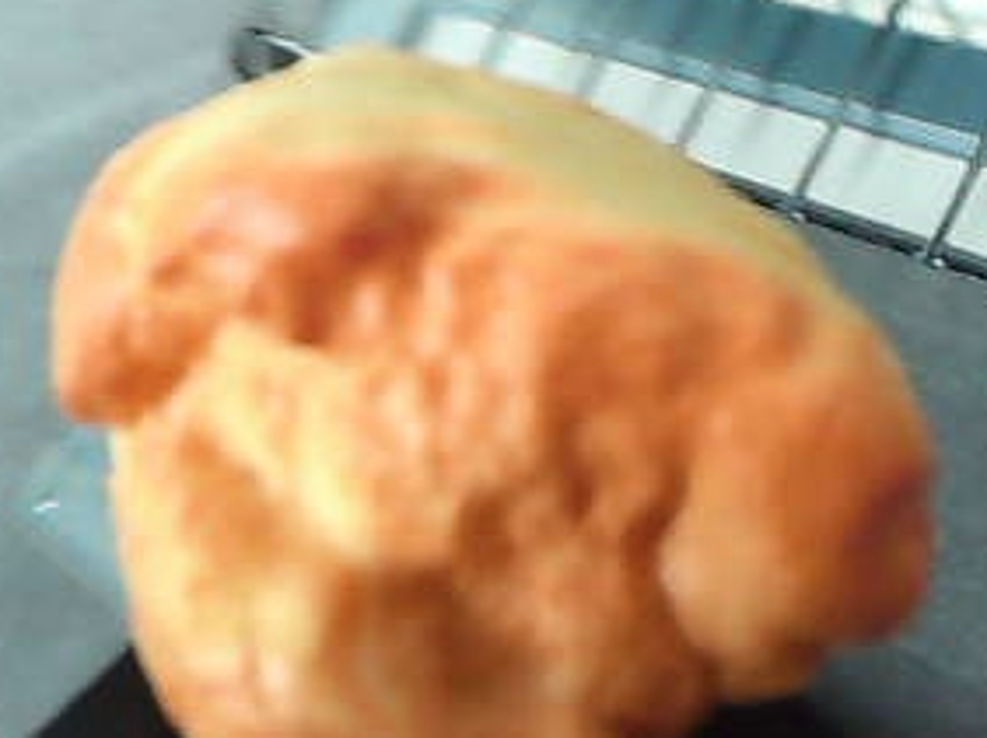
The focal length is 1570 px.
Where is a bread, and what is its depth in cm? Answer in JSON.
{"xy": [523, 459], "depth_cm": 7.8}
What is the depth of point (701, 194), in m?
0.098
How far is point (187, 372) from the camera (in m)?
0.084
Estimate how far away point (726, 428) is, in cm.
8.1
